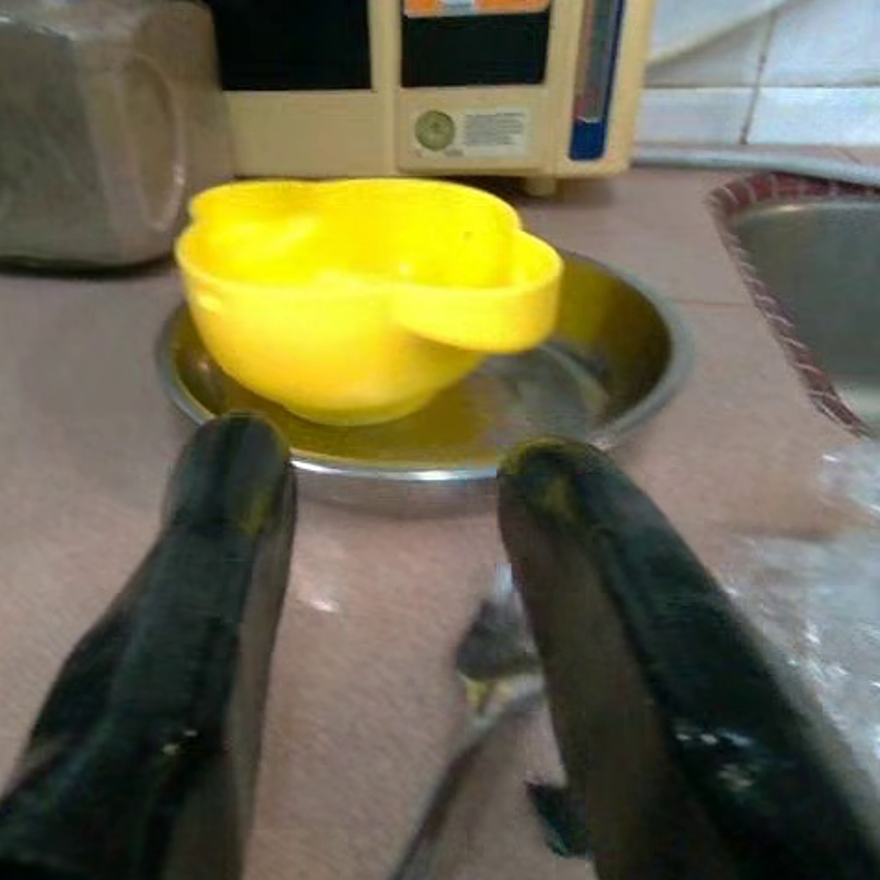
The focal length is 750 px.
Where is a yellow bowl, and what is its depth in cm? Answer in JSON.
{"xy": [345, 297], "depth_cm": 18.9}
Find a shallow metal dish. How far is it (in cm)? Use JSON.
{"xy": [614, 362], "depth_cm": 25.3}
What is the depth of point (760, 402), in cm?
25.0
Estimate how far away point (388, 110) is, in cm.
38.2
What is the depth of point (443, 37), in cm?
35.9
